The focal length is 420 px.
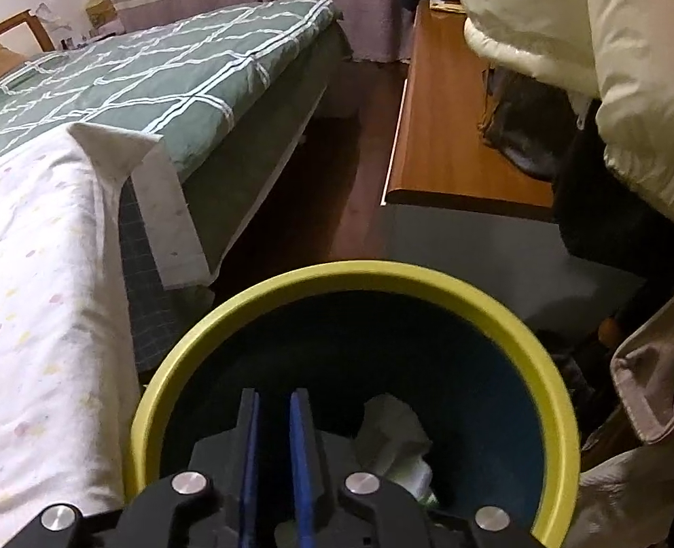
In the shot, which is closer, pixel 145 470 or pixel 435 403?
pixel 145 470

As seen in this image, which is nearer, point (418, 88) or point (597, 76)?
point (597, 76)

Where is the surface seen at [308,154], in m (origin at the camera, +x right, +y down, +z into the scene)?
(-0.124, -0.558, 1.900)

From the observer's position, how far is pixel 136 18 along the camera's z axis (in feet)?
8.417

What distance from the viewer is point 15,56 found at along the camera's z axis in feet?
5.963

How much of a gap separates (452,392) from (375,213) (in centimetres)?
131.4

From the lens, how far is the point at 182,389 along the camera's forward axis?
22.4 cm

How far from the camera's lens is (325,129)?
2.071 m

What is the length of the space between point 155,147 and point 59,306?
0.965 ft

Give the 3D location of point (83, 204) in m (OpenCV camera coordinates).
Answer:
(-0.200, -0.059, 0.286)

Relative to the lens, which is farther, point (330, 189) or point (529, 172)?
point (330, 189)

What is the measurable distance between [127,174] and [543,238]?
534 mm

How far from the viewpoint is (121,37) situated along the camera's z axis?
1.967 meters

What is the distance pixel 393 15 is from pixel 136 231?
2478 millimetres

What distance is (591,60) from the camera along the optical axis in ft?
0.597

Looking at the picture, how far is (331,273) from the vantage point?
0.264 meters

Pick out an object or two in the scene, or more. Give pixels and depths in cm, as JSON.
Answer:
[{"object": "wooden desk", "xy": [447, 127], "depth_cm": 66.4}, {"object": "crumpled white tissue", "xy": [389, 433], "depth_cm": 33.5}, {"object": "yellow-rimmed bin", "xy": [559, 399], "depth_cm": 19.0}, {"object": "bed", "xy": [141, 73], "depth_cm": 119.0}, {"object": "tablecloth", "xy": [5, 317], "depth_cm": 19.9}]

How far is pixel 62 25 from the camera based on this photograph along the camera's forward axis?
2.302m
